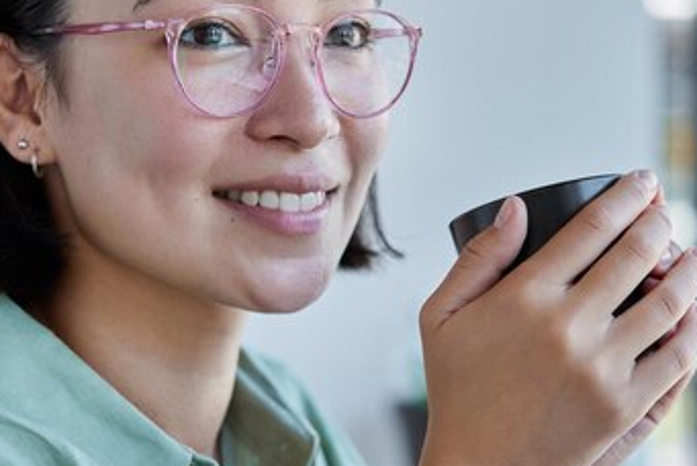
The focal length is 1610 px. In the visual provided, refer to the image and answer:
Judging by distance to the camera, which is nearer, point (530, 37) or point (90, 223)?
point (90, 223)

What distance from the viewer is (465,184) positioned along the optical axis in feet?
7.42

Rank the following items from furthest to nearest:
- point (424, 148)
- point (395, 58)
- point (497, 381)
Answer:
point (424, 148) → point (395, 58) → point (497, 381)

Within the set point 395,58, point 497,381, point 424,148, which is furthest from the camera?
point 424,148

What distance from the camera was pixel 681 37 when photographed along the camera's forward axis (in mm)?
3225

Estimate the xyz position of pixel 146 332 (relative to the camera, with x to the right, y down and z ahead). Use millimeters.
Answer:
(-116, 57, 927)

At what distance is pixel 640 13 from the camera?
2362 mm

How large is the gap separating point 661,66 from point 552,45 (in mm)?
959

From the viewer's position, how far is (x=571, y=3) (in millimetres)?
2337

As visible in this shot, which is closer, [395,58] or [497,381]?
[497,381]

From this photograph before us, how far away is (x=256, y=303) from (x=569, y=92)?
1.54 meters

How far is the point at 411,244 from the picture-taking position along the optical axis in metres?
2.22

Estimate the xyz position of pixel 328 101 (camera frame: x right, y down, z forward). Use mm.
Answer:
(-11, -71, 870)

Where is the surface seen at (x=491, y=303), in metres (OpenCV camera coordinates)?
(0.07, 0.04, 0.80)

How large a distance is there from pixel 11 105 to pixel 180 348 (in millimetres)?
172

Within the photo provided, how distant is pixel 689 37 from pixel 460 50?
1.08 metres

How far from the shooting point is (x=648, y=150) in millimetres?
2378

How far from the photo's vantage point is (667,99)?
3234 mm

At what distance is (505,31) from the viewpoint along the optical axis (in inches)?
90.2

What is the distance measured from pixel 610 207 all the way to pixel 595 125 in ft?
5.17

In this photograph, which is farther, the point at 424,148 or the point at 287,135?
the point at 424,148

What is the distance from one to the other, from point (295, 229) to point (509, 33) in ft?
4.86

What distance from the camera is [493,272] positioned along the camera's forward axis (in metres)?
0.82
